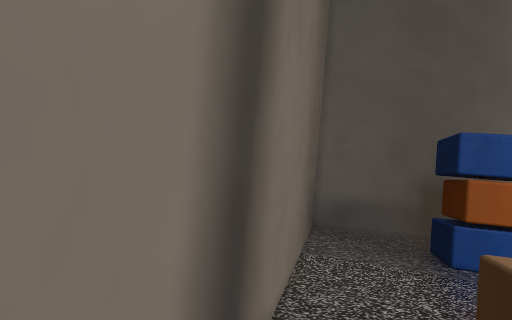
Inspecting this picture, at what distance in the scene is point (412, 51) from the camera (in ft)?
8.753

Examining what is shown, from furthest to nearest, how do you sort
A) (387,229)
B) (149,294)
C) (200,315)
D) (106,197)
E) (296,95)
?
(387,229), (296,95), (200,315), (149,294), (106,197)

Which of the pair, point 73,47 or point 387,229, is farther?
point 387,229

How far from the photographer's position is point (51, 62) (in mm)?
165

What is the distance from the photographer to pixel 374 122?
270.1cm

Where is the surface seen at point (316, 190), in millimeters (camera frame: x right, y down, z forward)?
(491, 248, 2771)

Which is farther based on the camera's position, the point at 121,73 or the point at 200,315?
the point at 200,315

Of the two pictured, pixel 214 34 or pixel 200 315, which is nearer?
pixel 214 34

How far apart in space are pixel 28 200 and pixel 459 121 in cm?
292.9

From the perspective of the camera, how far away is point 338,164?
2.744 metres

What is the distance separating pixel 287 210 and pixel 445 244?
1.188 meters

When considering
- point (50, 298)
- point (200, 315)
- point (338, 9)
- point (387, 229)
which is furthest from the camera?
point (338, 9)

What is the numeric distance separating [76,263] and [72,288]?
0.045 feet

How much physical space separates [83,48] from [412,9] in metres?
3.045

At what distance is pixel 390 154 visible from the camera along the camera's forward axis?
8.733 feet

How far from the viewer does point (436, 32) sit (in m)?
2.637

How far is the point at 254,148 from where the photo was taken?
594 mm

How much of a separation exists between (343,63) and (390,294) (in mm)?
2007

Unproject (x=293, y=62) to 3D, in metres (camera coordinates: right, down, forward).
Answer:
(0.109, -0.283, 0.989)

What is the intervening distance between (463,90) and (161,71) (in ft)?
9.401

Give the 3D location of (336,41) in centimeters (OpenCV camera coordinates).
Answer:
(66.1, -97.3, 280.2)

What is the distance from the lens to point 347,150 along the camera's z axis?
273.5 centimetres

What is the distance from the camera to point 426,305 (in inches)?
45.85
